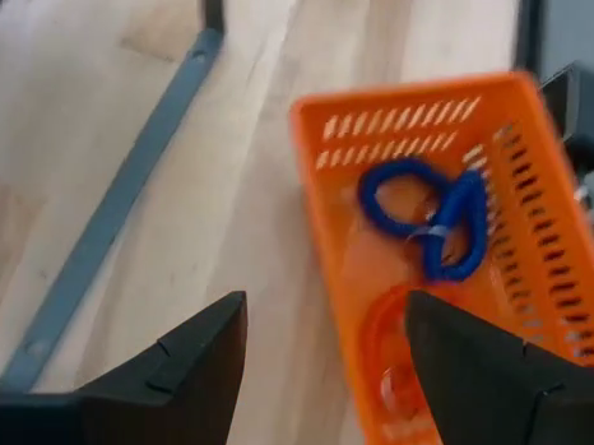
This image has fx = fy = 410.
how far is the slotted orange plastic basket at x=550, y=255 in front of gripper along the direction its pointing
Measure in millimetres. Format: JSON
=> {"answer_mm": 78}
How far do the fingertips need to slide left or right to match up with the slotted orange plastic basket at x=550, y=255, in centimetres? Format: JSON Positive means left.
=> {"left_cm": -10.9}
